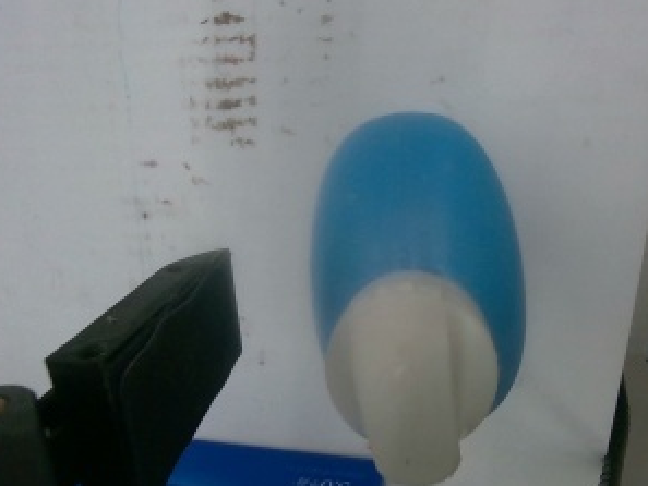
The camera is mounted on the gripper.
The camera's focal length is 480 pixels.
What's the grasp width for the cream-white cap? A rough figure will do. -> approx. 3 centimetres
